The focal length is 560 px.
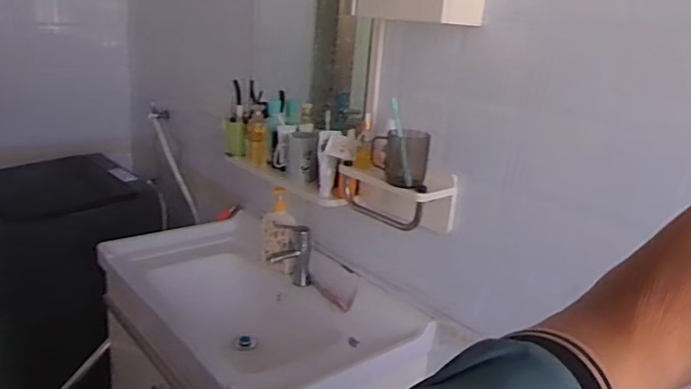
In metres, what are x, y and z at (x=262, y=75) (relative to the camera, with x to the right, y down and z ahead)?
(-0.231, -0.333, 1.575)

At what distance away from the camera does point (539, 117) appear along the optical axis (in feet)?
3.209

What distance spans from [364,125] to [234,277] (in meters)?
0.601

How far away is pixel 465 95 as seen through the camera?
41.39 inches

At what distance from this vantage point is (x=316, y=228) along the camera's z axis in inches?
55.04

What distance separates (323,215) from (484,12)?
624mm

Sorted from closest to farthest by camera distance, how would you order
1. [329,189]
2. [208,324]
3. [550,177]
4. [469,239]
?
1. [550,177]
2. [469,239]
3. [329,189]
4. [208,324]

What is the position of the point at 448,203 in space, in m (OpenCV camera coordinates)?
(0.205, 0.019, 1.120)

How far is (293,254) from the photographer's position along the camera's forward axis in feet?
4.535

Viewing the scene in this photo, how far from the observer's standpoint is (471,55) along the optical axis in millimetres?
1025

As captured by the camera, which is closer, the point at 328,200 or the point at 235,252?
the point at 328,200

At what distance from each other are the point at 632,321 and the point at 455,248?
34.52 inches

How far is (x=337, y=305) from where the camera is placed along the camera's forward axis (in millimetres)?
1341

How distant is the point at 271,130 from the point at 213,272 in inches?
16.51

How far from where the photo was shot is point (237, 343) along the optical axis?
137.7 centimetres

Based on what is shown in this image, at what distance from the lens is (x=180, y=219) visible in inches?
73.45

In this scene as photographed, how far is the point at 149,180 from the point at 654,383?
1889 millimetres

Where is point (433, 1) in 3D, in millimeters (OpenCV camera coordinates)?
(149, -325, 950)

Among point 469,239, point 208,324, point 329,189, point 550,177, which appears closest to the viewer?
point 550,177

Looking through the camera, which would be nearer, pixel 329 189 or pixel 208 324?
pixel 329 189

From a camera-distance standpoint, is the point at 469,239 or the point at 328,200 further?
the point at 328,200

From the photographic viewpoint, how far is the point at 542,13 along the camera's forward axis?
0.932 metres

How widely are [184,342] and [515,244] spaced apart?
2.853ft
